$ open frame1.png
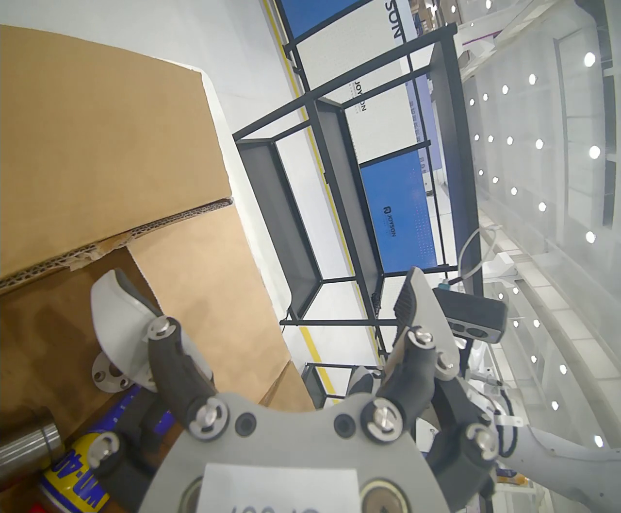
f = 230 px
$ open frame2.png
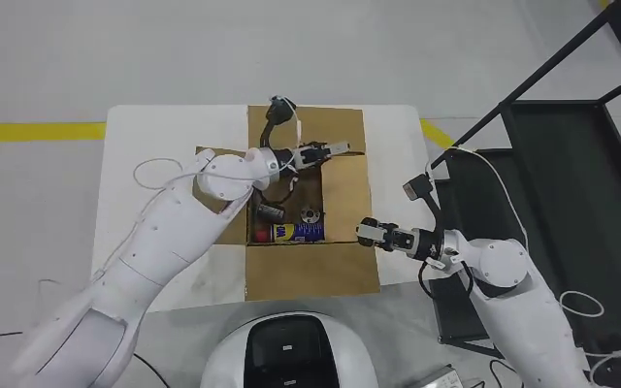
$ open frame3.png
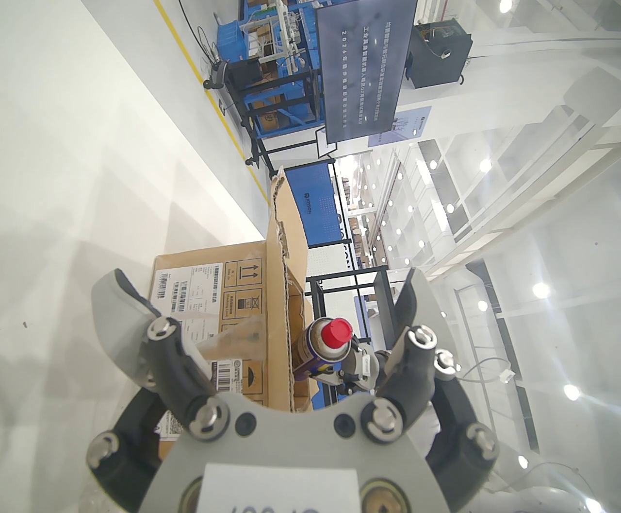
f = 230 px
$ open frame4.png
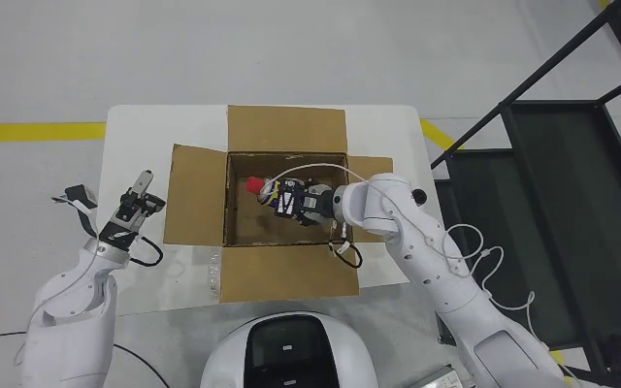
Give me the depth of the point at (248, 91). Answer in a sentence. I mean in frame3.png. The distance from the camera to the point at (248, 91) comes out to 2.36 m.
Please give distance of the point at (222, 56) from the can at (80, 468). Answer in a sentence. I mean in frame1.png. The estimated distance from the can at (80, 468) to the point at (222, 56) is 2.08 m.
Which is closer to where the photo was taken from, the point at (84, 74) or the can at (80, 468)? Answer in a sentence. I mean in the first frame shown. Of the point at (84, 74) and the can at (80, 468), the lower depth value goes to the point at (84, 74).
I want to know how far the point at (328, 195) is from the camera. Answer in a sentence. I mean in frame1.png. Relative to the camera, the point at (328, 195) sits at a depth of 2.95 m.
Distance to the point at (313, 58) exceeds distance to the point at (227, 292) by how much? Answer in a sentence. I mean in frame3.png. The front-to-back separation from the point at (227, 292) back to the point at (313, 58) is 2.37 m.
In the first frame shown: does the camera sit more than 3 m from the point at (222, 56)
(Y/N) N
